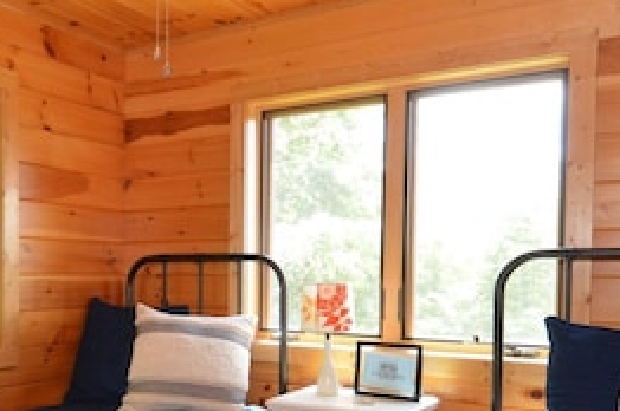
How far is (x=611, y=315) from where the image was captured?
267 cm

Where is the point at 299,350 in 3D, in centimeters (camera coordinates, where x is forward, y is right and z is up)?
(320, -5, -63)

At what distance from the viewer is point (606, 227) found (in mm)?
2716

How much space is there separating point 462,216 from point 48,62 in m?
1.90

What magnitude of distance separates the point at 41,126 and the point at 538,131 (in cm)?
203

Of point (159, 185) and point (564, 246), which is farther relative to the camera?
point (159, 185)

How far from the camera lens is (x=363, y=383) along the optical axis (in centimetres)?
284

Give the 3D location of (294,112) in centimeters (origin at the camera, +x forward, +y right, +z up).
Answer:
(347, -9, 41)

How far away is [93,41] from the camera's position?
3.57 meters

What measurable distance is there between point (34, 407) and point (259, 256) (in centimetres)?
120

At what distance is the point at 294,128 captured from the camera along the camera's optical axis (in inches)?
137

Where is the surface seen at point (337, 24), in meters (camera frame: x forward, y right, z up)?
(3.28, 0.09, 0.74)

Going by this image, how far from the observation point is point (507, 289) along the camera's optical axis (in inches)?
116

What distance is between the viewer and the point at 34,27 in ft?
10.6

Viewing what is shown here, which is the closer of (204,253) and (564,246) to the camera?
(564,246)

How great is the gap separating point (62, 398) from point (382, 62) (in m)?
2.00

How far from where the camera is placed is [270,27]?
3.42 meters

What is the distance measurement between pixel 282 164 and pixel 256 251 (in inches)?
16.4

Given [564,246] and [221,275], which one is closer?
[564,246]

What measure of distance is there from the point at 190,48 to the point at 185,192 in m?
0.68

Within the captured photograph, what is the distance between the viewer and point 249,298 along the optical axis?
3.39 metres
